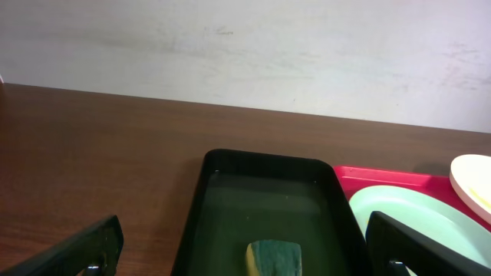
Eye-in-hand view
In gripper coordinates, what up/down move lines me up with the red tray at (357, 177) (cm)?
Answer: The up/down move of the end effector in its own frame that lines it up with the red tray at (357, 177) is 16.8cm down.
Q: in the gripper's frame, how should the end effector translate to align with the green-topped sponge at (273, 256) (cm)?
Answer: Move 2.7cm to the right and 13.7cm down to align with the green-topped sponge at (273, 256).
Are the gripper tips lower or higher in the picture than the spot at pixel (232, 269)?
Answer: In the picture, the gripper tips appear higher than the spot at pixel (232, 269).
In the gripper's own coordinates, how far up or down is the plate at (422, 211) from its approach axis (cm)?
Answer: In the gripper's own frame, the vertical correction needed to align with the plate at (422, 211) is 17.8cm down.
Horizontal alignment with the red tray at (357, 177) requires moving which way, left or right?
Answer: Easy: right.
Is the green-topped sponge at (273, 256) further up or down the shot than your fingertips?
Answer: In the shot, the green-topped sponge at (273, 256) appears further down.
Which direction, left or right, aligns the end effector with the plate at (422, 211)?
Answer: Right, that's it.
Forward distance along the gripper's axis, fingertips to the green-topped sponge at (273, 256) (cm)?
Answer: It's 9.6cm.
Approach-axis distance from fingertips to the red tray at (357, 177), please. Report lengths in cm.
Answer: Something like 27.2cm.
